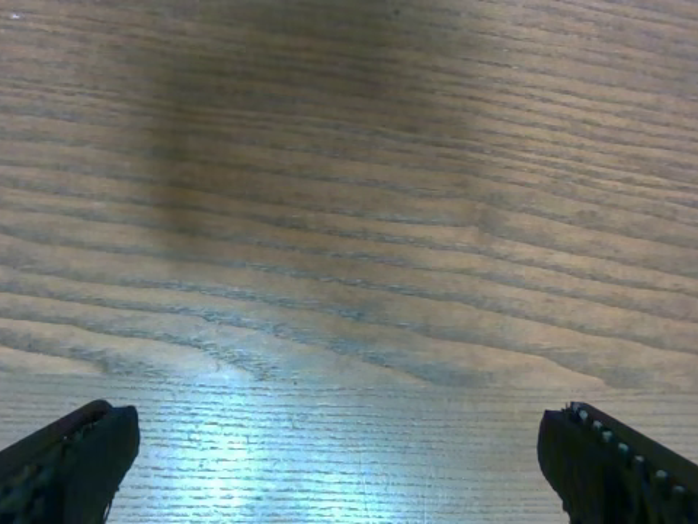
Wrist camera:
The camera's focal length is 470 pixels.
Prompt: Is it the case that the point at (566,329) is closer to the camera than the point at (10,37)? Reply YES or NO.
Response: NO.

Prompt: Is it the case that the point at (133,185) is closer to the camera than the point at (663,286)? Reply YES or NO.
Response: YES.

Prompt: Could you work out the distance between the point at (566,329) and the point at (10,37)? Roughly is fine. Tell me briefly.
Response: About 10 inches, straight-line.

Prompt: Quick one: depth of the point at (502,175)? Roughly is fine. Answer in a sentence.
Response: The depth is 8 inches.

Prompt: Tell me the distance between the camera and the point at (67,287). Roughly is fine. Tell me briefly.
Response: Approximately 7 inches.

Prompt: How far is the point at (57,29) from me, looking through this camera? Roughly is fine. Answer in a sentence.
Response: It's 7 inches away.

